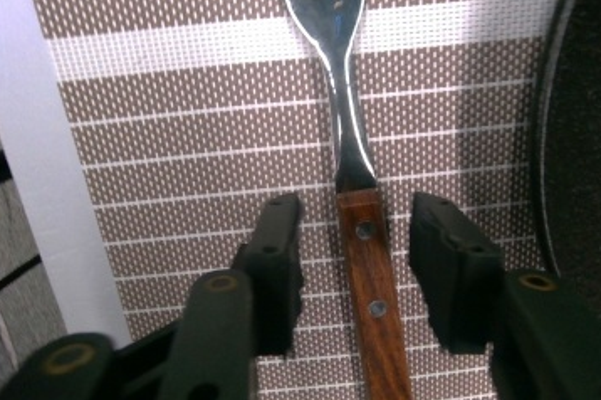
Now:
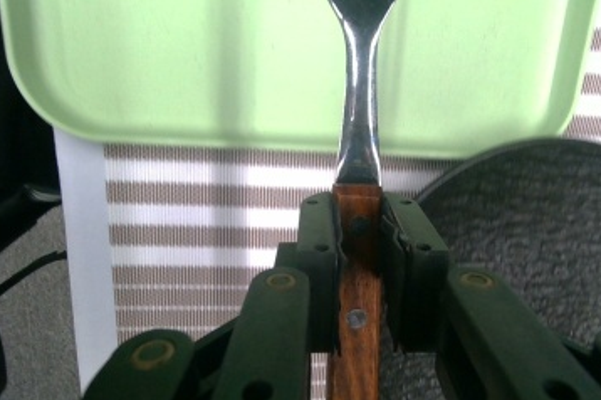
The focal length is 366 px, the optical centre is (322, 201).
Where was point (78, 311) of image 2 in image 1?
[23, 182]
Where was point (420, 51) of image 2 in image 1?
out of view
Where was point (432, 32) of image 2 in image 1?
out of view
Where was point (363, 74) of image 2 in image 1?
moved
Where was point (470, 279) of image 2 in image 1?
on the gripper
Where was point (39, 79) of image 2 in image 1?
out of view
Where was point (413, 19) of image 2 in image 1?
out of view
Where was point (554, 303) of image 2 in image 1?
out of view
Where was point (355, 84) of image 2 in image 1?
moved
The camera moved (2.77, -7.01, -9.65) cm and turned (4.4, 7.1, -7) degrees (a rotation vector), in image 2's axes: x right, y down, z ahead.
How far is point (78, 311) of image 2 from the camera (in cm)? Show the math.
In image 1: (23, 182)
Lens distortion: small
Without the rotation = (23, 182) rotated by (-4.4, -7.1, 7) degrees = (-56, 166)
Disparity in y = 166 - 311 = -145 px
Pixels from centre = 166 - 201 = -35 px
Depth = (focal length * move down - pixels from centre * move ahead) / disparity = (366 * (-7.01) - (-35) * (-9.65)) / (-145) = (-2565.66 - 337.75) / (-145) = -2903.41 / (-145) = 20.0 cm
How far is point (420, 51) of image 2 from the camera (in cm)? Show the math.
In image 1: out of view, so can't triangulate
Depth: about 18.5 cm
